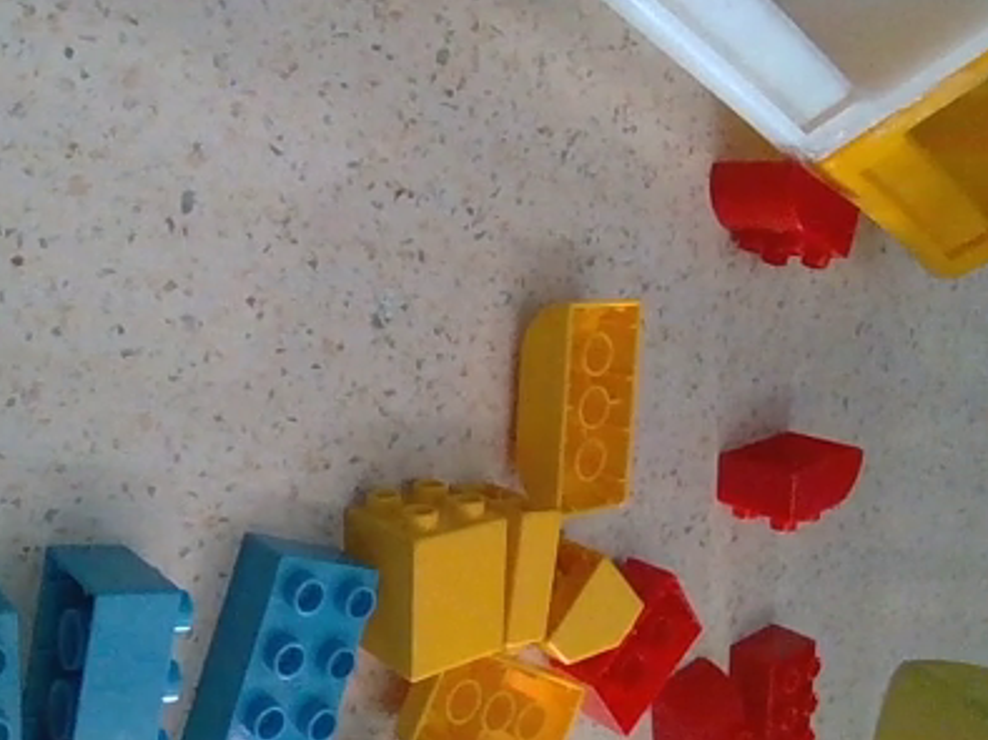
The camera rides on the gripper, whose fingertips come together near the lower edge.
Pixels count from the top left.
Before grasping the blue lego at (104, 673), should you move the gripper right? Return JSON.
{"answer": false}
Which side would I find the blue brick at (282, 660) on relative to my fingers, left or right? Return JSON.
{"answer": "left"}
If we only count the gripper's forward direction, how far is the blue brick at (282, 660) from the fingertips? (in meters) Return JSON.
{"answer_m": 0.110}
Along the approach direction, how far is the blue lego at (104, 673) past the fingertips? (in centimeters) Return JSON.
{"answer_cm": 7.8}
